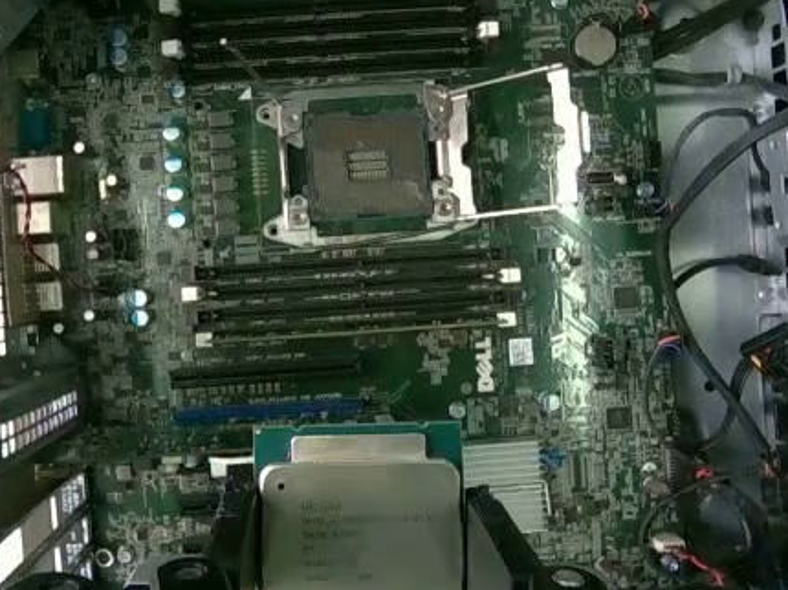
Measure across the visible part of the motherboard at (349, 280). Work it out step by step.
True size: about 30.0 cm
Endpoints: (32, 285), (655, 276)
Size in the image = sqrt((655 - 32)^2 + (285 - 276)^2) = 623 px
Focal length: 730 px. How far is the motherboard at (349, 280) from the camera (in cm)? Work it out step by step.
Depth = focal length * true size / size in the image = 730 * 30.0 / 623 = 35.2 cm
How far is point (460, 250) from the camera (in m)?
0.35
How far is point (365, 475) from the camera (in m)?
0.15
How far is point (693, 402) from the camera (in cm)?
36.8
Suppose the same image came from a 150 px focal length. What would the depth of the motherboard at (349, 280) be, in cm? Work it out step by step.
Depth = focal length * true size / size in the image = 150 * 30.0 / 623 = 7.2 cm
